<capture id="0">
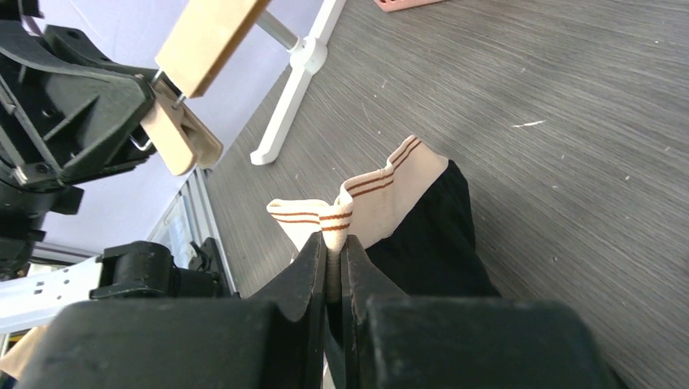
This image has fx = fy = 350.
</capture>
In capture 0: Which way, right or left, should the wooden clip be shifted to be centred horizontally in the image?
right
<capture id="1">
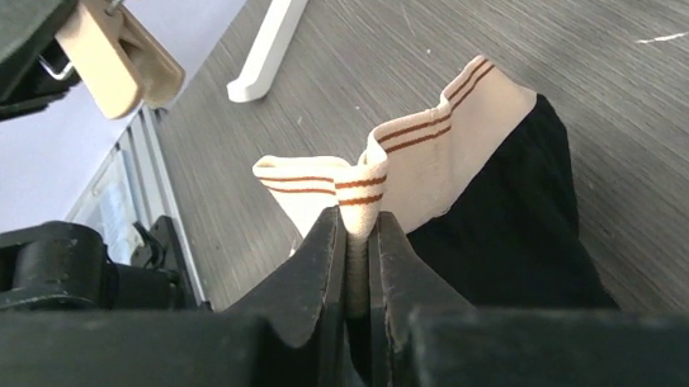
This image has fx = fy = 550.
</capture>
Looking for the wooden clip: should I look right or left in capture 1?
left
